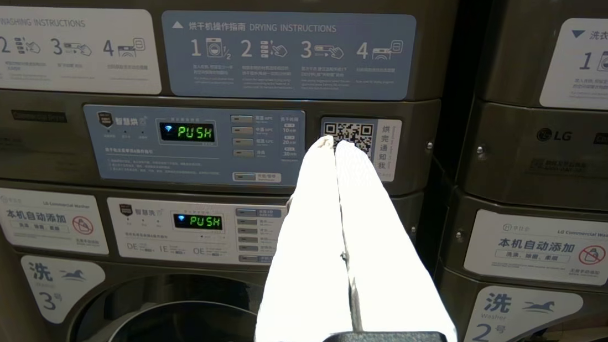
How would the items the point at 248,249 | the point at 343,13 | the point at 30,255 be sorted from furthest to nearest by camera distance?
the point at 30,255, the point at 248,249, the point at 343,13

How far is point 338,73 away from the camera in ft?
1.39

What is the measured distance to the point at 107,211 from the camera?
52.2 centimetres

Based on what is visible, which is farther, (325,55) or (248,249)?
(248,249)

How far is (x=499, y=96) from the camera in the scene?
0.44 m

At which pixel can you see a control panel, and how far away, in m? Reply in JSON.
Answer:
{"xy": [196, 144], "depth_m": 0.464}

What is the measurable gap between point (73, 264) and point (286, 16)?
505 millimetres

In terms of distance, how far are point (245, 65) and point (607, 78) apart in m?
0.41

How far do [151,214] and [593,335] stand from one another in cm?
70.6

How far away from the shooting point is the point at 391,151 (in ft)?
1.54

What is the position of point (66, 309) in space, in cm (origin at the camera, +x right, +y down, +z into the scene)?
(-41.6, 24.3, 62.5)

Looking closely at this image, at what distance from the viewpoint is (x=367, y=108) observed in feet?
1.45

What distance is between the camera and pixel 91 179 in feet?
1.64

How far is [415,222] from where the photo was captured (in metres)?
0.53

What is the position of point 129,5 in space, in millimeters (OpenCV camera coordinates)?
(-193, -183, 401)

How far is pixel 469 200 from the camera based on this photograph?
0.51 metres

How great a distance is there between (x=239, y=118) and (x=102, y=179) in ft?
0.72

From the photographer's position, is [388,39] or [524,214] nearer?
[388,39]
